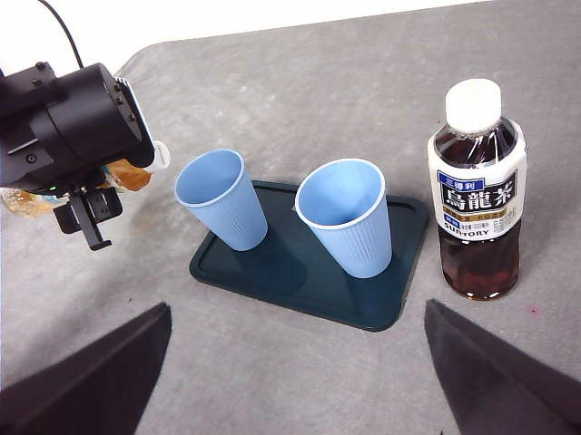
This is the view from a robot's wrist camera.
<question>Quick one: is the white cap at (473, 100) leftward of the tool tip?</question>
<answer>No.</answer>
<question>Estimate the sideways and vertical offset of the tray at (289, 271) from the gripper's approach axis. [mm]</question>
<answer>Left 10 mm and down 152 mm.</answer>
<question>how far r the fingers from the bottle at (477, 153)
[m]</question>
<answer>Roughly 0.180 m.</answer>
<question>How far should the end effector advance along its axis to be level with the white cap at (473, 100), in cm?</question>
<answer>Roughly 14.5 cm.</answer>
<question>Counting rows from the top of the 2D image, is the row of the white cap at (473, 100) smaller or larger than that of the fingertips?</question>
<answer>Smaller.</answer>
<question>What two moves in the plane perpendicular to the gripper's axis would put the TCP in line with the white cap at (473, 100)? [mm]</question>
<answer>Right 102 mm and up 49 mm.</answer>
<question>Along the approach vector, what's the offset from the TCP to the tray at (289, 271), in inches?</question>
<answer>Roughly 11.9 in.</answer>
